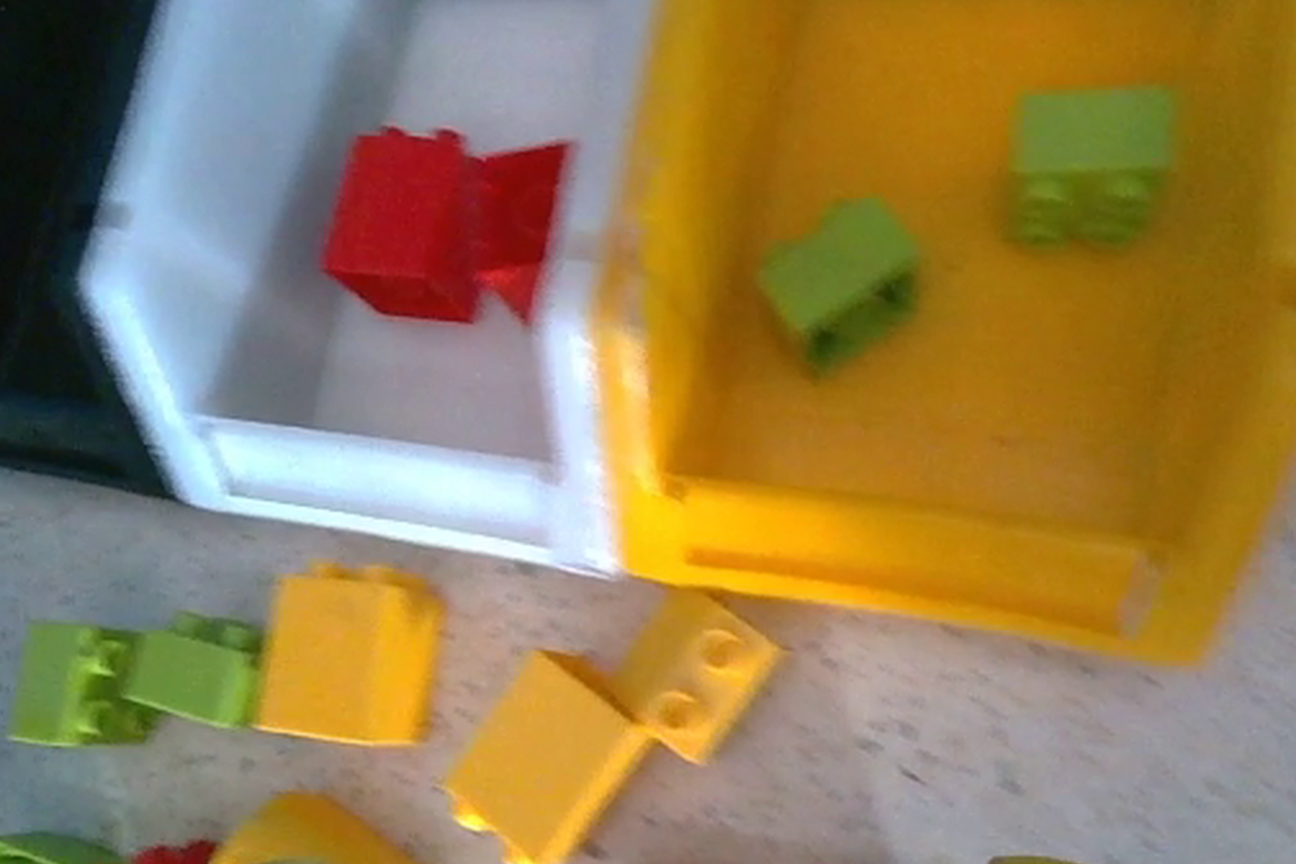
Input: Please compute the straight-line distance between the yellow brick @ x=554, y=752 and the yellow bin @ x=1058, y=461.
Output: 5.2 inches
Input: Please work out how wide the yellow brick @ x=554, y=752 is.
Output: 1.3 inches
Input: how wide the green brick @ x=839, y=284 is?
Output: 1.3 inches
